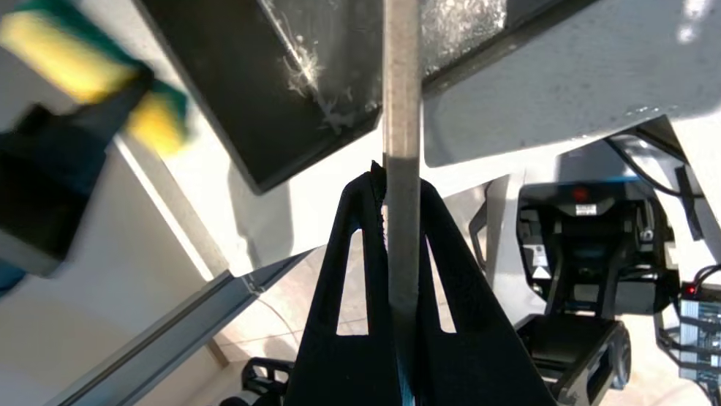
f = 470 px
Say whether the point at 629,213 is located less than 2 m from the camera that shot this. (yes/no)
yes
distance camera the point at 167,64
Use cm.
65.6 cm
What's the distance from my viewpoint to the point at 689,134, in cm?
36.7 cm
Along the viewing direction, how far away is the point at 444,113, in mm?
461 mm
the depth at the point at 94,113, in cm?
20.1 cm
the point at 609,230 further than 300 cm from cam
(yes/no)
no
